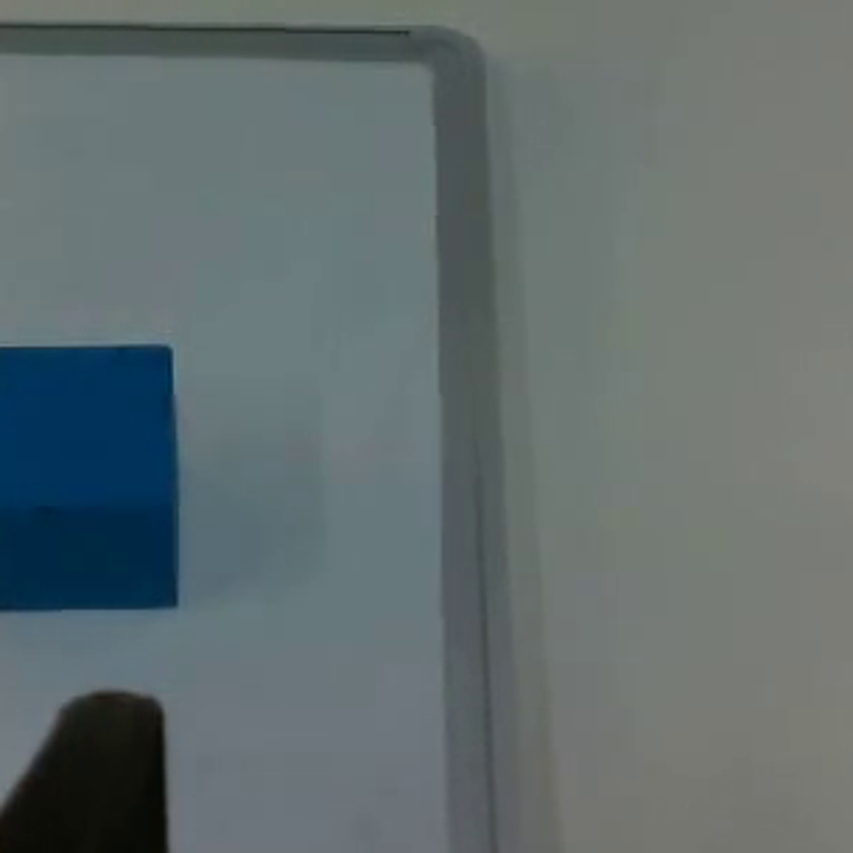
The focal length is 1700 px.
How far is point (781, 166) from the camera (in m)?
0.519
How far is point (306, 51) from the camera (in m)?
0.561
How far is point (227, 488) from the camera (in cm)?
45.4
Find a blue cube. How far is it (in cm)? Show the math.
Position in the image: (68, 471)
Edges: (69, 348), (69, 608)
Size in pixels = 608 − 348 = 260 px
Real size ≈ 6.6 cm
Depth = focal length × real size ÷ size in pixels = 1700 × 6.6 ÷ 260 = 43.2 cm
